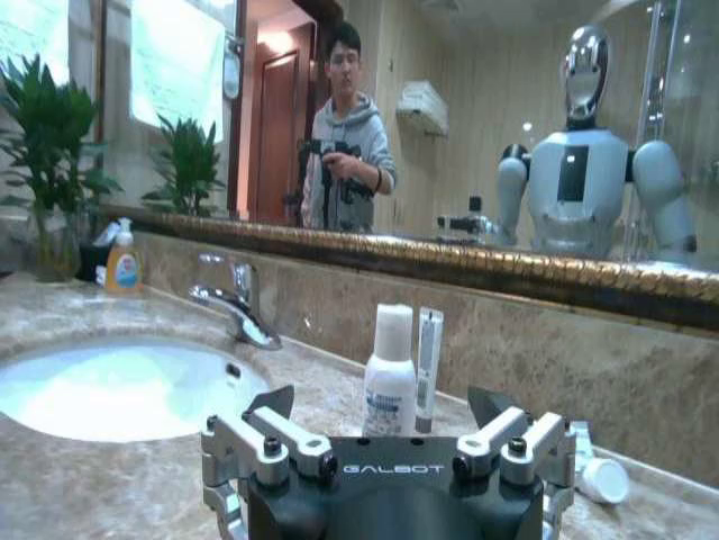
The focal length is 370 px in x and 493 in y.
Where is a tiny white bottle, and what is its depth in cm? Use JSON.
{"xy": [390, 377], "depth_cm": 26.2}
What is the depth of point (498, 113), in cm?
295.6
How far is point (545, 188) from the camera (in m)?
1.225
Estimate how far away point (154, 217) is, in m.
1.075
